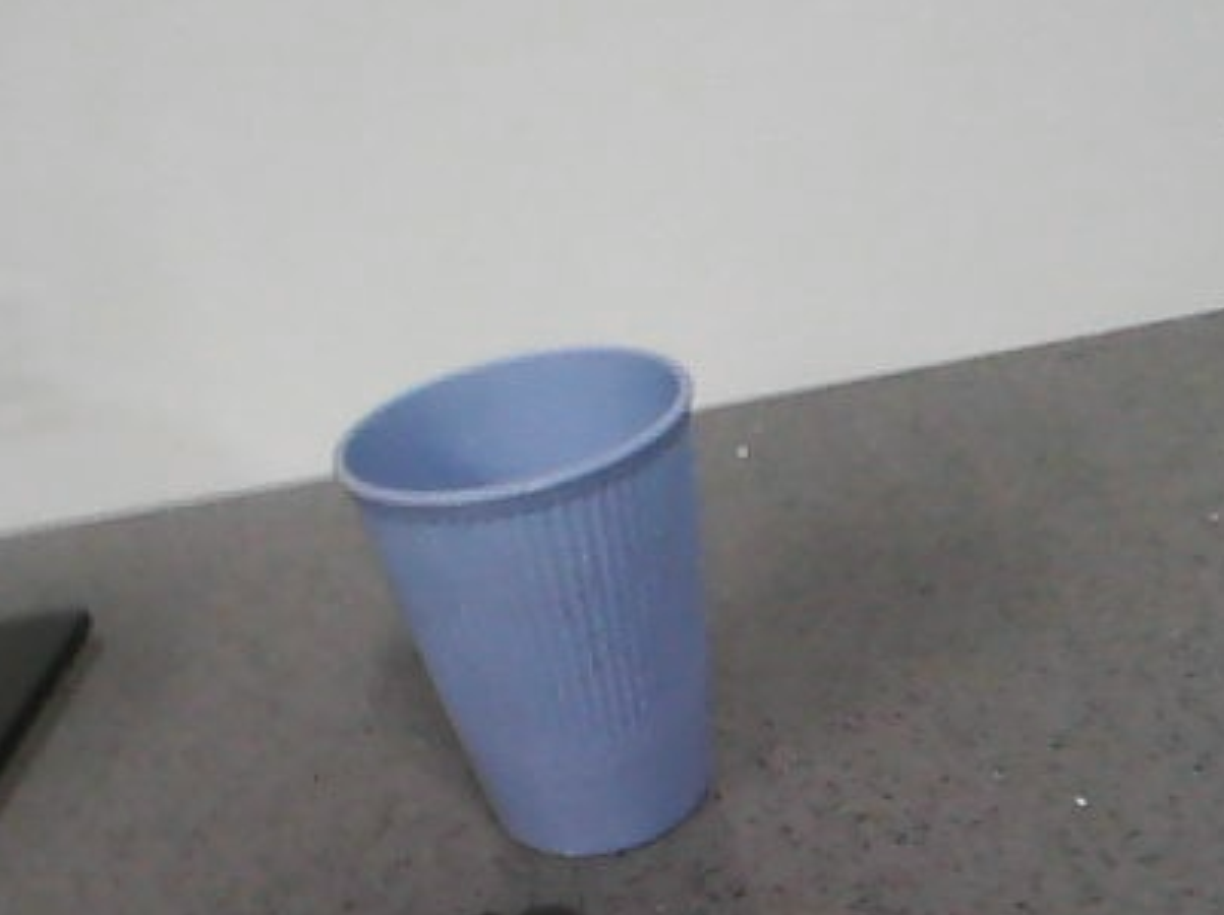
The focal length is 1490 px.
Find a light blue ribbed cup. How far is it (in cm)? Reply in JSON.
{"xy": [560, 590], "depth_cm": 30.8}
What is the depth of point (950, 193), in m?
0.54
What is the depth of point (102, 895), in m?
0.39
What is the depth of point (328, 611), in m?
0.51
